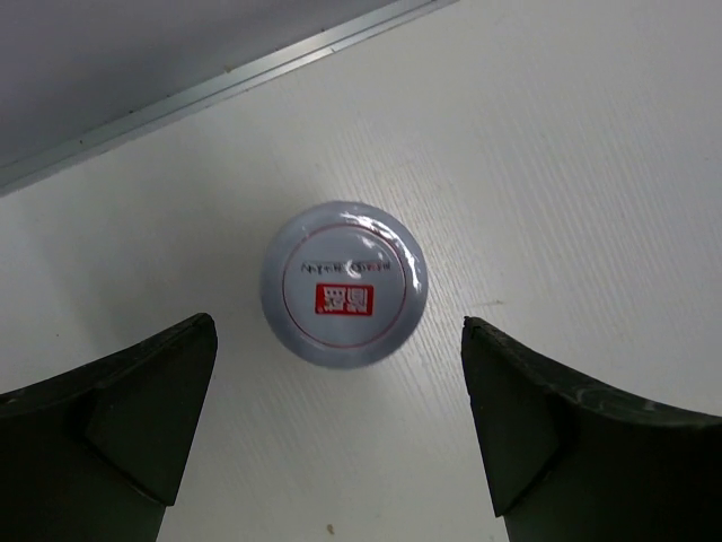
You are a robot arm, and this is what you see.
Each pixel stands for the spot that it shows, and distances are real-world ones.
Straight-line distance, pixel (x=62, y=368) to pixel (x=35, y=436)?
21.1 cm
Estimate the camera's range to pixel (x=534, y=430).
8.8 cm
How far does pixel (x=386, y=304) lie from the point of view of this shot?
15.5 cm
